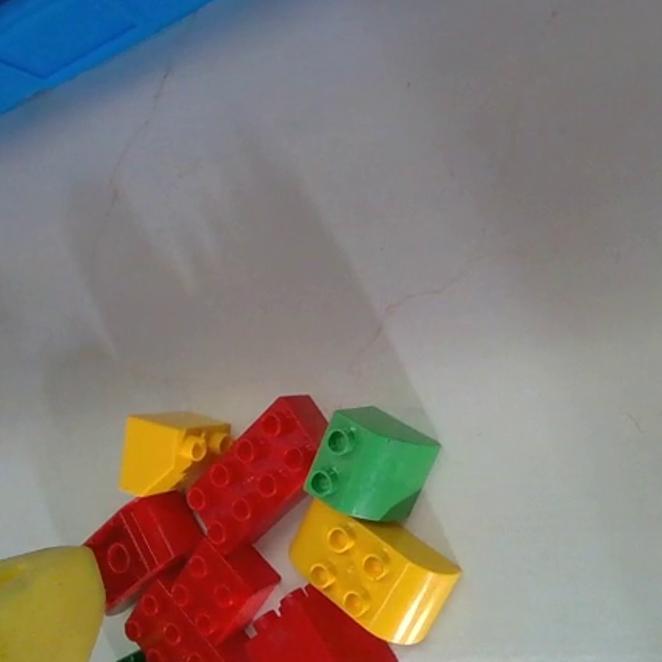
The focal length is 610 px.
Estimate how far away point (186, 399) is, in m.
0.277
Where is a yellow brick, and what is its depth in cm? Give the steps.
Location: (376, 570)
Endpoints: (303, 524), (436, 613)
Size in pixels = sqrt((436 - 303)^2 + (613 - 524)^2) = 160 px
True size ≈ 5.8 cm
Distance from the camera = focal length * true size / size in pixels = 610 * 5.8 / 160 = 22.1 cm
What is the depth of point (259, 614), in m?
0.255
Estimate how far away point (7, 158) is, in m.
0.337
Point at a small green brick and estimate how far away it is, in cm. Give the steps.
Location: (373, 463)
Endpoints: (348, 515), (393, 417)
Size in pixels = sqrt((393 - 348)^2 + (515 - 417)^2) = 108 px
True size ≈ 3.8 cm
Distance from the camera = focal length * true size / size in pixels = 610 * 3.8 / 108 = 21.5 cm
